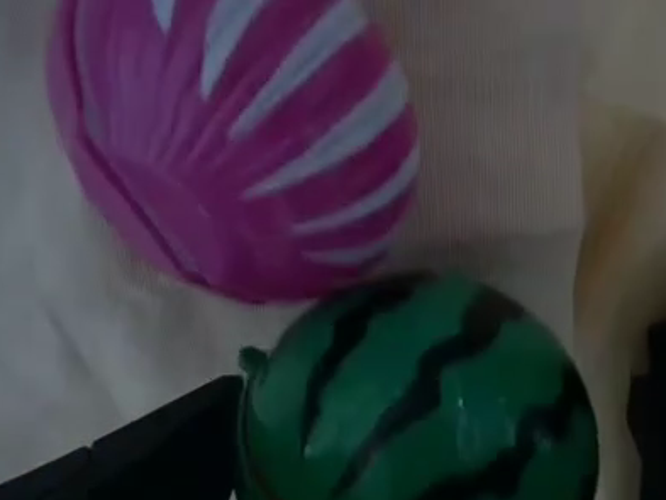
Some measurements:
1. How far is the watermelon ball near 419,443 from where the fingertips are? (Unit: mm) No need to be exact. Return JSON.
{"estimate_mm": 30}
